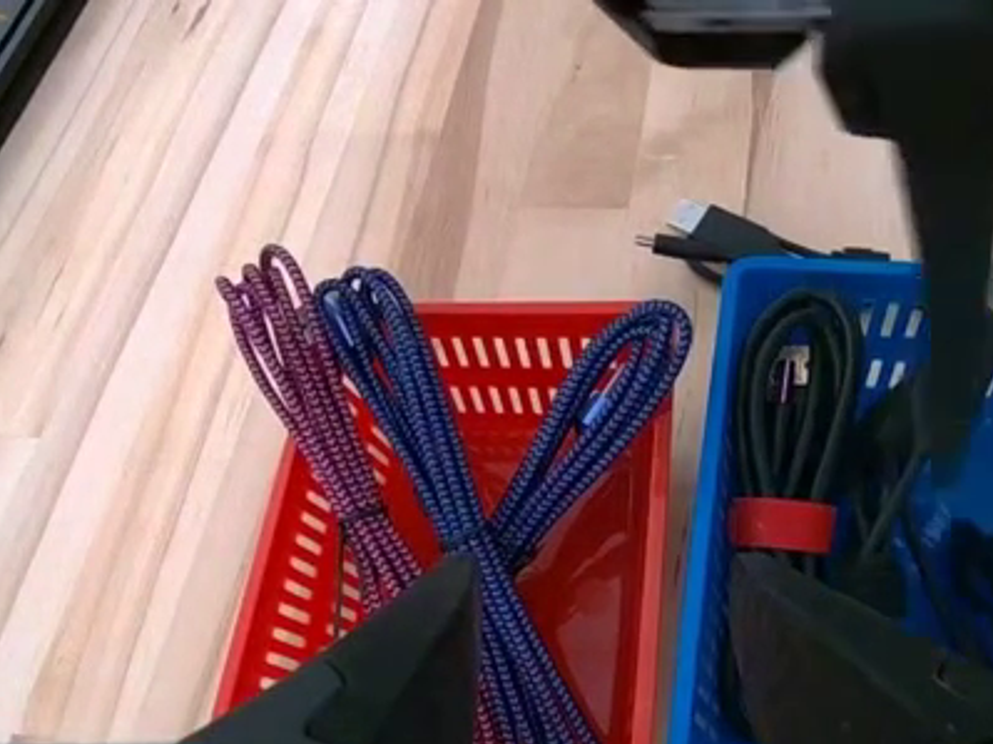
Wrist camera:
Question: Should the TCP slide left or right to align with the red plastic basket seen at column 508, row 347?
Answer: left

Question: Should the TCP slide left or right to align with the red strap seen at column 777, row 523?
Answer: right

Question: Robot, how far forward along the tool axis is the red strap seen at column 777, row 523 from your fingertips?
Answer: roughly 97 millimeters

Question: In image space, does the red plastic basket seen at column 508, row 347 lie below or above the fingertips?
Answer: above

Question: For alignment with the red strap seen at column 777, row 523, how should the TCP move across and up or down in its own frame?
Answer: right: 52 millimeters, down: 34 millimeters

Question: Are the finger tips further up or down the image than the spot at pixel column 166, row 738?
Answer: up

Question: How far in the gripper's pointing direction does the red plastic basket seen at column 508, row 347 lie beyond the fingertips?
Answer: roughly 157 millimeters

